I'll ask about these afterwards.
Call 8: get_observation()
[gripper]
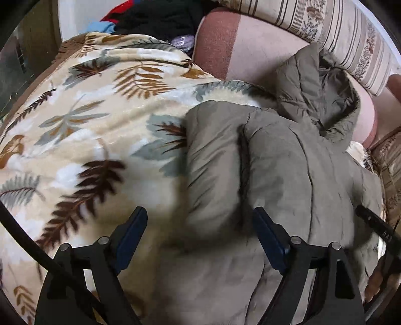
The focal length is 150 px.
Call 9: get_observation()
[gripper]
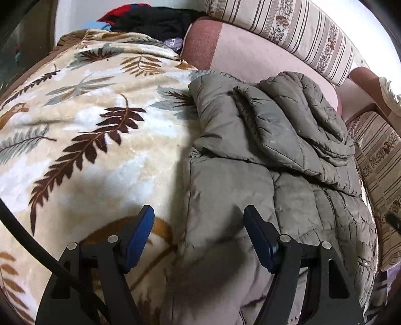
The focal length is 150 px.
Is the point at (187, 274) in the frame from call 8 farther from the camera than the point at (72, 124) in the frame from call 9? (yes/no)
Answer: no
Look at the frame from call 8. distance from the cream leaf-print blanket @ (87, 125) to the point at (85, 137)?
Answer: around 0.044 meters
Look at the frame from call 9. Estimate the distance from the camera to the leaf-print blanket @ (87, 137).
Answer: around 0.151 meters
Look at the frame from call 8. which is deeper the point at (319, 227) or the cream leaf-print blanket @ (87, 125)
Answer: the cream leaf-print blanket @ (87, 125)
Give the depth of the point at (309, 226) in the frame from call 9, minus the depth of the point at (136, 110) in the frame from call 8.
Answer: -0.076 meters
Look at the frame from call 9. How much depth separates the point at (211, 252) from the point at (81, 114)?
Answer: around 0.055 meters
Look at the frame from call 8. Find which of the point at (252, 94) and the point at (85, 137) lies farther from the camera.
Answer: the point at (252, 94)
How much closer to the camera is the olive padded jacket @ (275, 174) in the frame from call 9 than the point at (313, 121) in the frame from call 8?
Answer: 0.058 meters
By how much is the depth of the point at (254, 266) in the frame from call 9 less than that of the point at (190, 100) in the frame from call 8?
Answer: 0.154 meters
